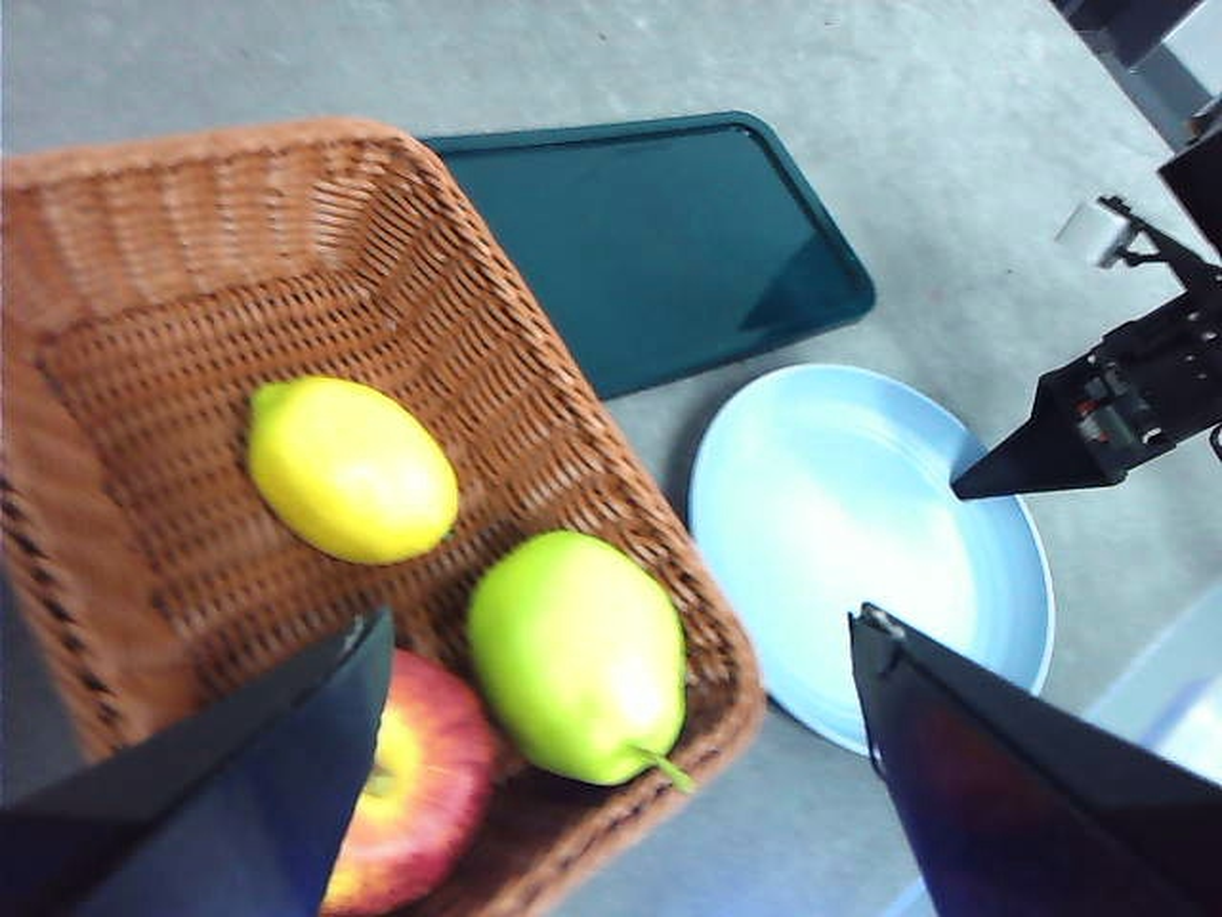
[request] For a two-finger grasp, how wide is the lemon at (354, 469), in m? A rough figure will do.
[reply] About 0.06 m.
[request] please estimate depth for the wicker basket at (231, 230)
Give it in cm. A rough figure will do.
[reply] About 35 cm.
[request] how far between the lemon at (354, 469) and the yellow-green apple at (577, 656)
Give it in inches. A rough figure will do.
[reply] About 4 in.
